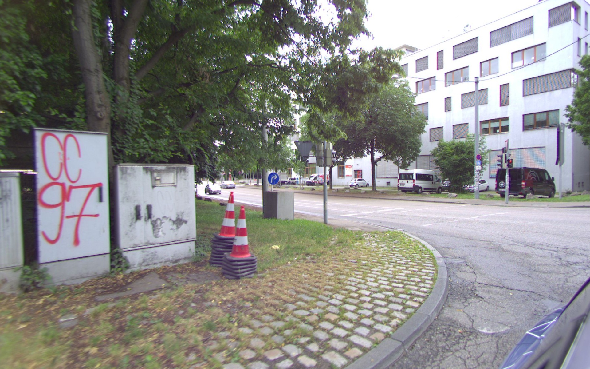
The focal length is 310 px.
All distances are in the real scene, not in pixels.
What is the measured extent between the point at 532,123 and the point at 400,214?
3291 cm

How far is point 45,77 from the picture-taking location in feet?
14.2

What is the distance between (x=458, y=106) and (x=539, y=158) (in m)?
11.8

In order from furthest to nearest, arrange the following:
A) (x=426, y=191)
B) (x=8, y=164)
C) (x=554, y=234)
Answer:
1. (x=426, y=191)
2. (x=554, y=234)
3. (x=8, y=164)

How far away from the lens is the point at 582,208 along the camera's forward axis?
15379 millimetres

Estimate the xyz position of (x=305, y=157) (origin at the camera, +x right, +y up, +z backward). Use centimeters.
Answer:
(58, 91, -1241)

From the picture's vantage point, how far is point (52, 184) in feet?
12.9

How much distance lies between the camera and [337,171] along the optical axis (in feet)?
211

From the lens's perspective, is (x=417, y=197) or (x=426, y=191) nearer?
(x=417, y=197)

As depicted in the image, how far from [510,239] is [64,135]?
10.0m

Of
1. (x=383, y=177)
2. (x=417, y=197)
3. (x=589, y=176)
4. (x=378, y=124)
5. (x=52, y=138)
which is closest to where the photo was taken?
(x=52, y=138)

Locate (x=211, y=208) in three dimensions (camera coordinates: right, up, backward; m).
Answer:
(-4.22, -1.40, -16.16)

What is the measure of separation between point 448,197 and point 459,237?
17626 millimetres

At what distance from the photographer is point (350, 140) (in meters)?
32.0

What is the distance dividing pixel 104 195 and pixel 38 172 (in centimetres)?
76

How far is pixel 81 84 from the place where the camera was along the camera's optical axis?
460 centimetres

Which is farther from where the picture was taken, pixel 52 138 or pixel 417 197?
pixel 417 197

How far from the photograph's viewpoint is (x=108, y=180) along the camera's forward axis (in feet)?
14.2

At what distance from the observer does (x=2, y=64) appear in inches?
149

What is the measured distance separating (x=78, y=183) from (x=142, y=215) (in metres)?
0.92

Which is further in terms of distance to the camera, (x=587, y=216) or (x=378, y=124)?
(x=378, y=124)

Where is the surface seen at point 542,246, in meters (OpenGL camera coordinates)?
(5.97, -1.50, -7.25)

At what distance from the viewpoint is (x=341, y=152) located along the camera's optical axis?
127ft
